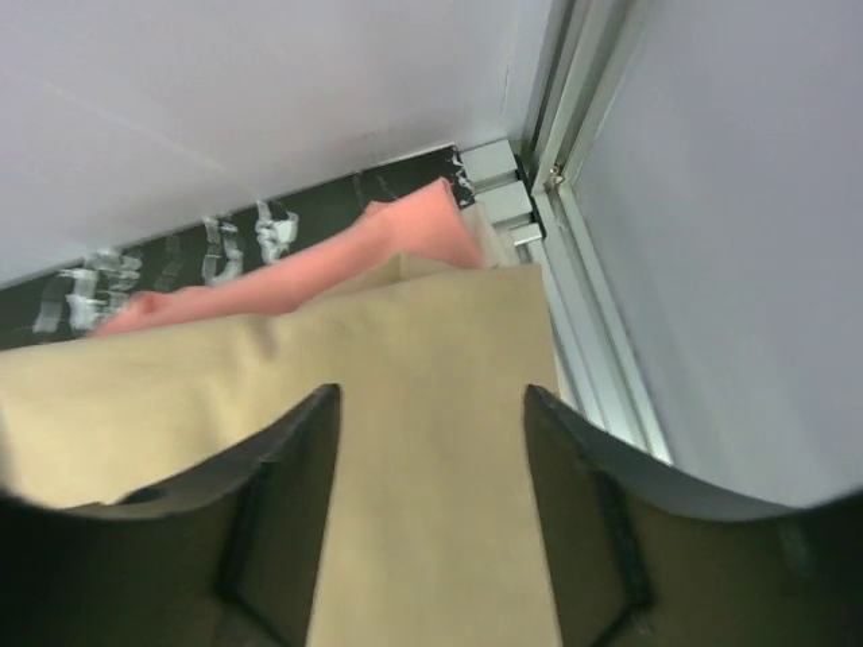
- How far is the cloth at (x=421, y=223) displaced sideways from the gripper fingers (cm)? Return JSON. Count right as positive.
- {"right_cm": -0.5}
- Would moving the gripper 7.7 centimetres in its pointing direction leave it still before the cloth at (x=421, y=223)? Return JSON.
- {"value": true}
